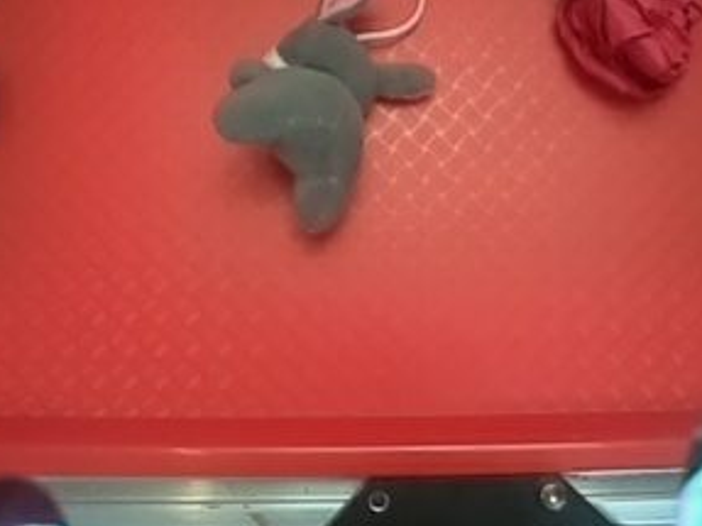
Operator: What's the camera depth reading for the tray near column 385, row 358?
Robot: 303 mm
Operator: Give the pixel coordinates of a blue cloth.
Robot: not in view
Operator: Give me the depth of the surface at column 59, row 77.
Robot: 315 mm
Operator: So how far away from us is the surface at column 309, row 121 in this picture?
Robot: 269 mm
